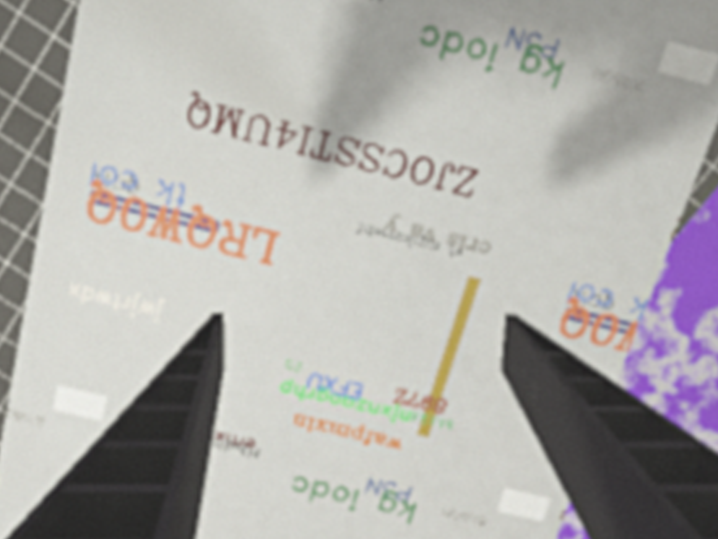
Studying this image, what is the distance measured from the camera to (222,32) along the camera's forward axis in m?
0.217

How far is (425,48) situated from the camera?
8.78 inches

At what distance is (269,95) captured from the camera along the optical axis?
0.225 m

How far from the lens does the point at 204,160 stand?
231 mm

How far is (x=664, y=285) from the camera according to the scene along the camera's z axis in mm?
259

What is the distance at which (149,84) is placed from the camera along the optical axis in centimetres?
22.1
